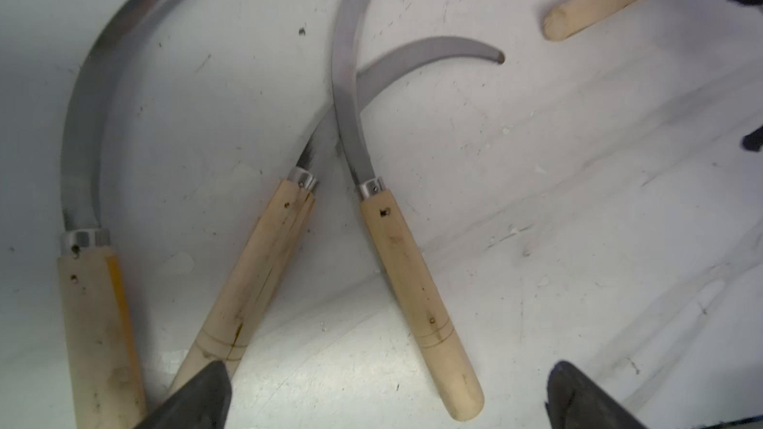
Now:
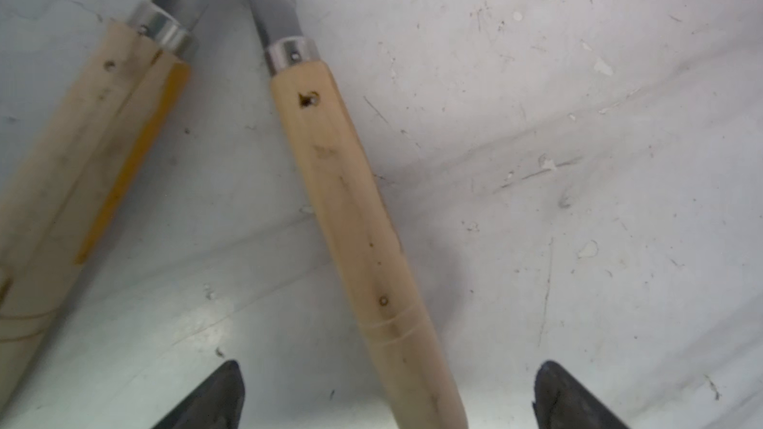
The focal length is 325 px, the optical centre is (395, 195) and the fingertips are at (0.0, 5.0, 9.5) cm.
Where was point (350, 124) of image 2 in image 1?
[405, 222]
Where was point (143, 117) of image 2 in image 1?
[299, 229]
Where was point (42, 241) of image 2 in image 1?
[255, 302]
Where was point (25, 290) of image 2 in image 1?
[245, 330]
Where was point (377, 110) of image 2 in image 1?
[413, 208]
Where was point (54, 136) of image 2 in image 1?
[261, 244]
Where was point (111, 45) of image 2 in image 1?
[286, 194]
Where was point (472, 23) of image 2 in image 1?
[462, 153]
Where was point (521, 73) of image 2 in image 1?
[493, 178]
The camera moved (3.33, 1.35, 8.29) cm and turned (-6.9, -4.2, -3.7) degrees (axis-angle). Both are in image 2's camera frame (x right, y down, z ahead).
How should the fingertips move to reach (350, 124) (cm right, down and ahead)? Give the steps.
In image 1: (405, 222)
Lens distortion: small
Without the rotation = (405, 222) rotated by (6.9, 4.2, 3.7) degrees = (428, 184)
Parallax in x = 428 - 350 = 78 px
Pixels from centre = 428 - 395 = 33 px
Depth = (focal length * move right - pixels from centre * move ahead) / parallax = (325 * 3.33 - 33 * 8.29) / 78 = (1082.25 - 273.57) / 78 = 808.68 / 78 = 10.4 cm
Right of the camera ~ -1.4 cm
Down from the camera ~ -2.1 cm
Offset = (right, down, depth) - fingertips = (-1.4, -2.1, 10.4) - (0.0, 5.0, 9.5) = (-1.4, -7.1, 0.9) cm
Between the fingers? no
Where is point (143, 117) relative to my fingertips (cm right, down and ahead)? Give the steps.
In image 1: (299, 229)
Lens distortion: small
Without the rotation = (299, 229) rotated by (6.9, 4.2, 3.7) degrees = (324, 184)
Parallax in x = 324 - 143 = 181 px
Pixels from centre = 324 - 395 = -71 px
Depth = (focal length * move right - pixels from centre * move ahead) / parallax = (325 * 3.33 - (-71) * 8.29) / 181 = (1082.25 - (-588.59)) / 181 = 1670.84 / 181 = 9.2 cm
Right of the camera = (x - centre x) * depth / focal length = (143 - 395) * 9.2 / 325 = -7.1 cm
Down from the camera = (y - centre y) * depth / focal length = (117 - 195) * 9.2 / 325 = -2.2 cm
Offset = (right, down, depth) - fingertips = (-7.1, -2.2, 9.2) - (0.0, 5.0, 9.5) = (-7.1, -7.2, -0.3) cm
Between the fingers? no
